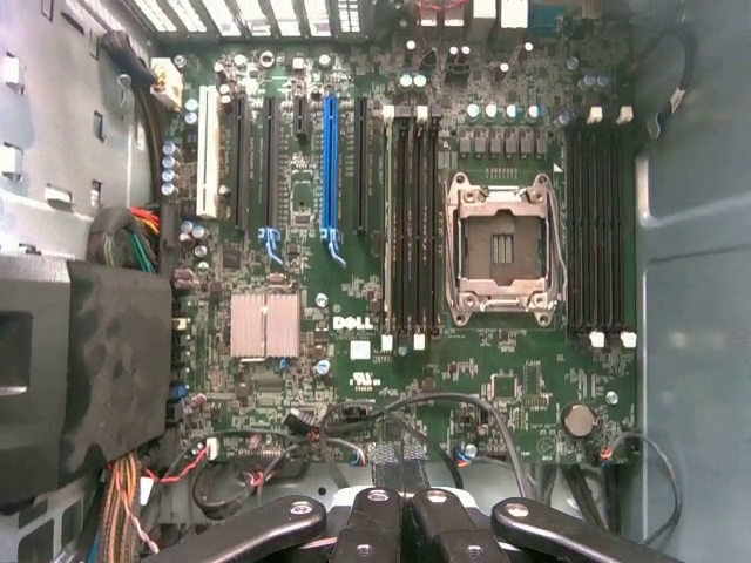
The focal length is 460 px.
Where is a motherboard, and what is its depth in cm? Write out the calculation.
Position in the image: (405, 208)
Edges: (179, 247), (632, 240)
Size in the image = √((632 - 179)² + (247 - 240)²) = 453 px
Real size ≈ 31.1 cm
Distance = focal length · real size / size in the image = 460 · 31.1 / 453 = 31.6 cm
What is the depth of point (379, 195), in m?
0.318
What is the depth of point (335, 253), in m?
0.300
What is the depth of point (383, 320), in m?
0.312
